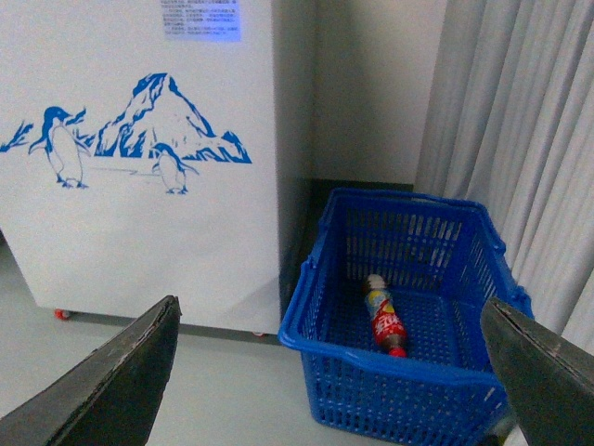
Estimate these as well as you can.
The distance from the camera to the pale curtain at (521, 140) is 51 centimeters.
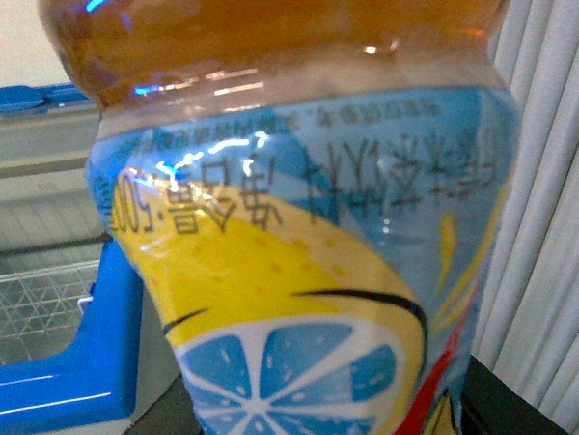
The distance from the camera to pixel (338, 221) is 6 centimeters.
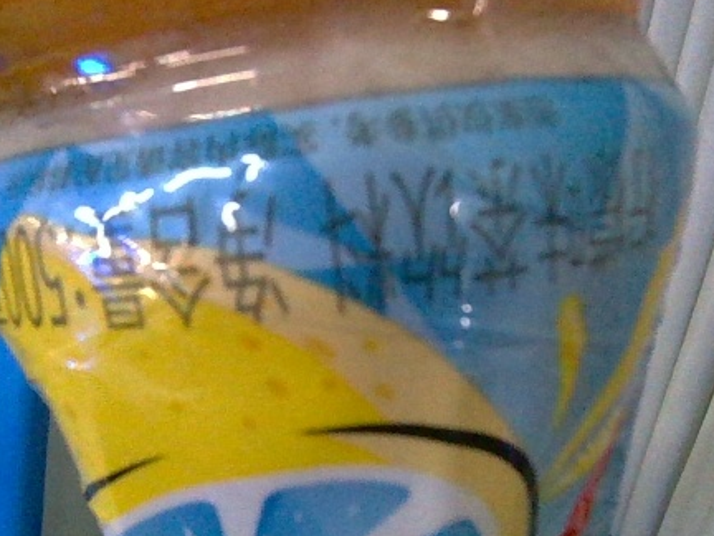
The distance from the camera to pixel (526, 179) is 6 centimeters.
